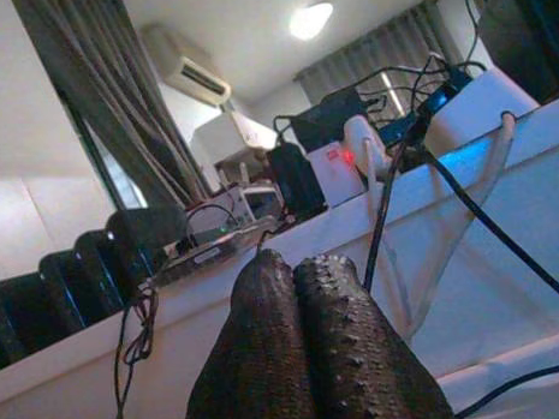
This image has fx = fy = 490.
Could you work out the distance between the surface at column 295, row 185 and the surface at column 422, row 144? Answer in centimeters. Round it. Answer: roughly 15 cm
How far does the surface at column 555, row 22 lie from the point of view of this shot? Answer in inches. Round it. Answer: roughly 21 in
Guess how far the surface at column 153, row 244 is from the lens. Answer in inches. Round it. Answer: roughly 24 in
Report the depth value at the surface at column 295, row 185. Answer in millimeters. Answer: roughly 547 mm
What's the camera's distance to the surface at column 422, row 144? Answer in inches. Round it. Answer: roughly 18 in
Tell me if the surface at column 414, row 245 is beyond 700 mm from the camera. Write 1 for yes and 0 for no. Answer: 0
